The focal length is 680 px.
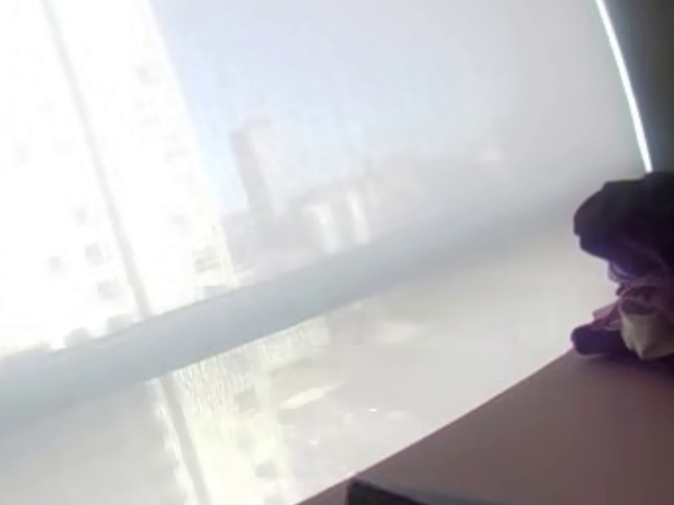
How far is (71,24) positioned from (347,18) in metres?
0.36

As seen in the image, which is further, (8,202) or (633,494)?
(8,202)

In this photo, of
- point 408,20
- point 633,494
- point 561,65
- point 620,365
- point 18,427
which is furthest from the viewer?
point 561,65

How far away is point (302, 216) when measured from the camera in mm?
801

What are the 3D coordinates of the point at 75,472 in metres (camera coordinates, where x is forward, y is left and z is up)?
(0.639, 0.267, -0.231)

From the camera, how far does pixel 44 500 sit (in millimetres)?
618

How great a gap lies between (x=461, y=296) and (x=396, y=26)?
1.237ft

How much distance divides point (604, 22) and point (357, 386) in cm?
88.8

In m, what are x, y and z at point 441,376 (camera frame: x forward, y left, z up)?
(0.896, -0.145, -0.162)

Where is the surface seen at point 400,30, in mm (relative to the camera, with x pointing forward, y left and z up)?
(910, -101, 307)

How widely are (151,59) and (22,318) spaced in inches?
12.65

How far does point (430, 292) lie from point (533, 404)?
22.9cm

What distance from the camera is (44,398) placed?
632 mm

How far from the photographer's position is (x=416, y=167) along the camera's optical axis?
0.90 m

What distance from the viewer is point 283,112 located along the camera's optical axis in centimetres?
79.9

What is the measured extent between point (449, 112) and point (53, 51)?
538 millimetres

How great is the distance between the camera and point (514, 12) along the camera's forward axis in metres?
1.05

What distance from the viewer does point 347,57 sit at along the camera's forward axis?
2.813 ft

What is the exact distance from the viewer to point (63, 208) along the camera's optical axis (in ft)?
2.16

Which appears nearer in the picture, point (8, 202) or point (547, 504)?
point (547, 504)

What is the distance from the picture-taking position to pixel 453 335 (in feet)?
2.99

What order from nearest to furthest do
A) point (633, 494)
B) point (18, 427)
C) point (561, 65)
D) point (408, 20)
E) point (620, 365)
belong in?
point (633, 494)
point (18, 427)
point (620, 365)
point (408, 20)
point (561, 65)
